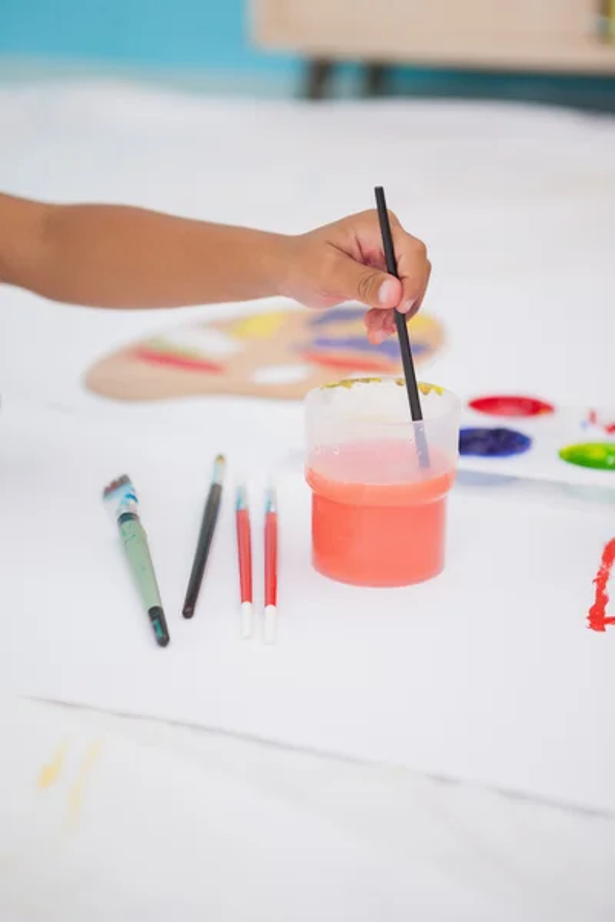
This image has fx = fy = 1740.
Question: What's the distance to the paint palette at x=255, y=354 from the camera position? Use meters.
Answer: 1.256 metres.

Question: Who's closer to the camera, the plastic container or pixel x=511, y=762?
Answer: Pixel x=511, y=762.

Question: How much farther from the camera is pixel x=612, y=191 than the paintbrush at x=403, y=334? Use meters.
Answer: 0.842 metres.

